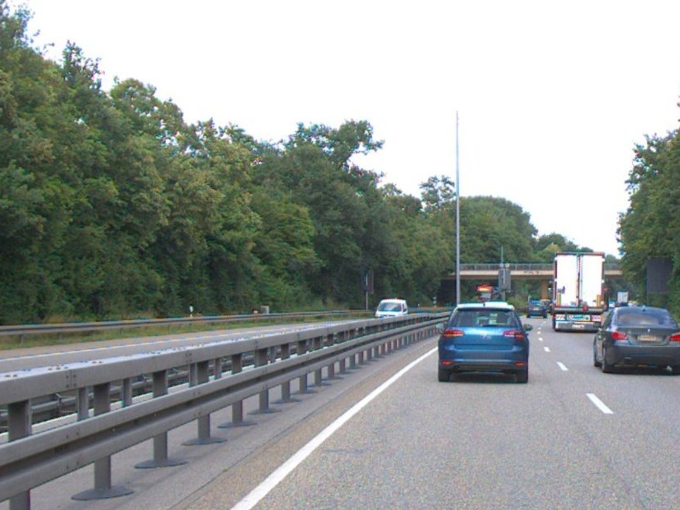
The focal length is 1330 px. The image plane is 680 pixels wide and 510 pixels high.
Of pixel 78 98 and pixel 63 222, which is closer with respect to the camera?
pixel 63 222

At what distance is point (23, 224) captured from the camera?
159 ft

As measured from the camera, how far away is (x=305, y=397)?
70.9 ft

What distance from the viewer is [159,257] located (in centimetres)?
7804

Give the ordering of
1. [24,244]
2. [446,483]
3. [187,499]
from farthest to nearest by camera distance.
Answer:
[24,244], [446,483], [187,499]

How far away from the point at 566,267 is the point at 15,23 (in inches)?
1146

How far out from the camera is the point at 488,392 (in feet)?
73.2

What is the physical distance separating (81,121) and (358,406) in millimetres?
48799

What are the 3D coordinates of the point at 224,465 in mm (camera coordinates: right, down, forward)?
(-1066, 1875, 12563)

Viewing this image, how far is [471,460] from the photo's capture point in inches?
503

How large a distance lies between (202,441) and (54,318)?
44173mm

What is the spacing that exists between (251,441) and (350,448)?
1.53 m

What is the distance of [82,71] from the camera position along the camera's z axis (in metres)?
66.0

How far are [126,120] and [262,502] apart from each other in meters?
69.2

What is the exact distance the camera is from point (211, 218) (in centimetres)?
7835

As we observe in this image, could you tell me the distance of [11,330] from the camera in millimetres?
48034

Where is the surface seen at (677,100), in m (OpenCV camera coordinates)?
(16.68, -7.35, 64.83)

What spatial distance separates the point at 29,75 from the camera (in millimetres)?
55991

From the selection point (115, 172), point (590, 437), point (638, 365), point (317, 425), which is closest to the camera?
point (590, 437)

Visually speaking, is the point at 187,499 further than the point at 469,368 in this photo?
No

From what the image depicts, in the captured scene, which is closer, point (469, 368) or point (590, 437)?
point (590, 437)

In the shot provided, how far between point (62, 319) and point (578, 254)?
86.4 ft

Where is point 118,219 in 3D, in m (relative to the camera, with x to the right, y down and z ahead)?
(-10.82, -1.62, 67.38)
